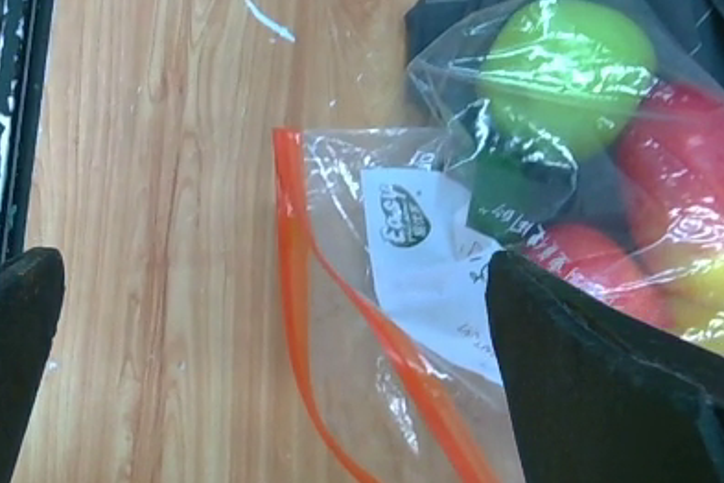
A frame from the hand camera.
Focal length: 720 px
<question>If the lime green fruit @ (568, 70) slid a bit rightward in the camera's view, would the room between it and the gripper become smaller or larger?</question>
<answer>Larger.</answer>
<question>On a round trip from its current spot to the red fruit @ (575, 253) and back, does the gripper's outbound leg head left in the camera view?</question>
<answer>No.</answer>
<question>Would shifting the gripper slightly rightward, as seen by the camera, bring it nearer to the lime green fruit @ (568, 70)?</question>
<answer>Yes.</answer>
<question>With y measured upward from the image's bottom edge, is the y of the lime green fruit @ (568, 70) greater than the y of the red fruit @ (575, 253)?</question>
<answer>Yes.</answer>
